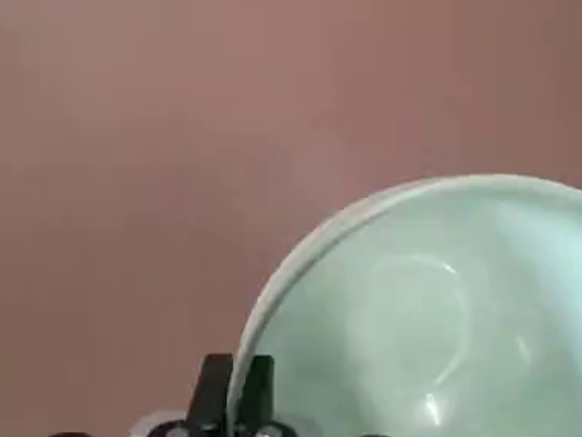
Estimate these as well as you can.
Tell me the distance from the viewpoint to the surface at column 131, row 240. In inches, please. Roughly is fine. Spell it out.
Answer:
Nineteen inches
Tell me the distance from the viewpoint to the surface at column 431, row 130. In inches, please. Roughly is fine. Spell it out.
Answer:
Nineteen inches
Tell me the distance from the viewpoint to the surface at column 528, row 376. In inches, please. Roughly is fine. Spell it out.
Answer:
Seven inches
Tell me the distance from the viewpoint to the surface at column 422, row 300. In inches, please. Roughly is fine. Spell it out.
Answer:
Seven inches
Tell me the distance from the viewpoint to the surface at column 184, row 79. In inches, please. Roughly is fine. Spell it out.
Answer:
Twenty-one inches
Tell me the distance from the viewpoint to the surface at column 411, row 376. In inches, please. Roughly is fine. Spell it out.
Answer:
Eight inches
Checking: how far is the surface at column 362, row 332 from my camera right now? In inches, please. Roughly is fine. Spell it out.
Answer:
Seven inches
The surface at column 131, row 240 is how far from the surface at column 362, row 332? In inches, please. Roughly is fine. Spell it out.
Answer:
Thirteen inches
